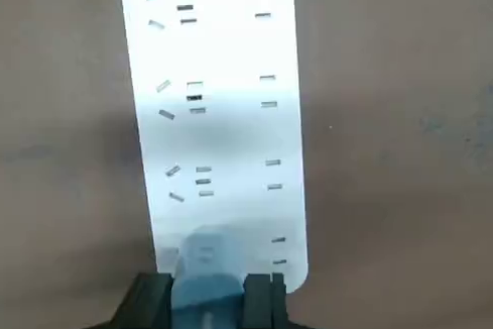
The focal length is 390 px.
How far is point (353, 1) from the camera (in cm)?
20.5
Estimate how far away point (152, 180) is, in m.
0.197
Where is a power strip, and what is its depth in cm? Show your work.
Location: (221, 105)
Edge pixels: (136, 111), (298, 102)
Apparent span = √((298 − 136)² + (111 − 102)²) = 162 px
Physical span ≈ 8.0 cm
Distance from the camera = focal length × physical span / apparent span = 390 × 8.0 / 162 = 19.3 cm
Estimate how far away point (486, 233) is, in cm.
23.9
